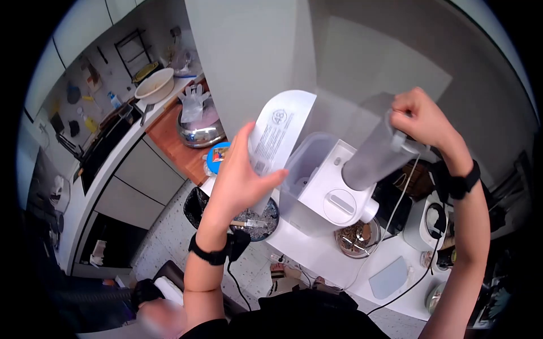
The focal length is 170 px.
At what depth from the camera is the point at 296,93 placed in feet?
0.85

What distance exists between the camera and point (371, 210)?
39.3cm

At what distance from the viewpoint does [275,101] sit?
27.1cm

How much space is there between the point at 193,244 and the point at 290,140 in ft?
0.76

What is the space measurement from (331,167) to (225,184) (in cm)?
29.2

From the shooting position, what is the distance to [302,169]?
2.009 ft

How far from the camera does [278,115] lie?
0.27m

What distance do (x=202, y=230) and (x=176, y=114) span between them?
1017 mm

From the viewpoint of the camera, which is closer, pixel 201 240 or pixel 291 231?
pixel 201 240

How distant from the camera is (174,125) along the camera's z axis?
89.3 cm

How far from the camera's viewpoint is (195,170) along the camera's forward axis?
0.74m

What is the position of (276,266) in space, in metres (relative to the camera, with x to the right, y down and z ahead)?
(-0.045, 0.832, 1.317)

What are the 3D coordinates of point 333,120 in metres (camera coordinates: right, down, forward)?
(0.150, -0.141, 0.469)

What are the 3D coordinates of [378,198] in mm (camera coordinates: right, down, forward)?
(447, 134, 705)

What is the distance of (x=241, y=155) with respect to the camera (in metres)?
0.24

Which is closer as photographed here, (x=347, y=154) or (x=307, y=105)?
(x=307, y=105)

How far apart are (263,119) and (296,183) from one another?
37.9 cm

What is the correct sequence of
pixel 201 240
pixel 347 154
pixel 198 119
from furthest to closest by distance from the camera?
pixel 198 119 → pixel 347 154 → pixel 201 240

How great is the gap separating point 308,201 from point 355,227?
39.0 cm

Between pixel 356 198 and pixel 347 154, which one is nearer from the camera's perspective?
pixel 356 198

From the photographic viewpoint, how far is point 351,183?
1.364 feet

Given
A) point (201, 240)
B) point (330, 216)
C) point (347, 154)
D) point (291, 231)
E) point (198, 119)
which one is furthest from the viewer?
point (198, 119)

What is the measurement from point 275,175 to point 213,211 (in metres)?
0.10
